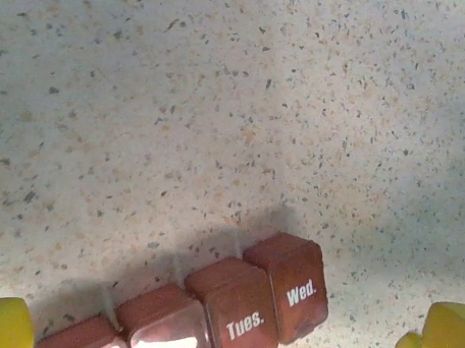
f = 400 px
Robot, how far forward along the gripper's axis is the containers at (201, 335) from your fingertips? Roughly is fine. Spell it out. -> Three centimetres.
